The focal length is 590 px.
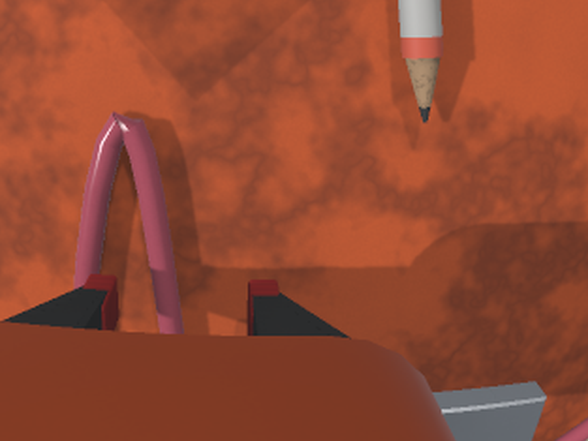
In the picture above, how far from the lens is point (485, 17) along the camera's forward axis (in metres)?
0.14

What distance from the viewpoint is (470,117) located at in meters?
0.15

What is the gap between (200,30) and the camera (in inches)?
5.38

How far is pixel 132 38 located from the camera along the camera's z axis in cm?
13.6
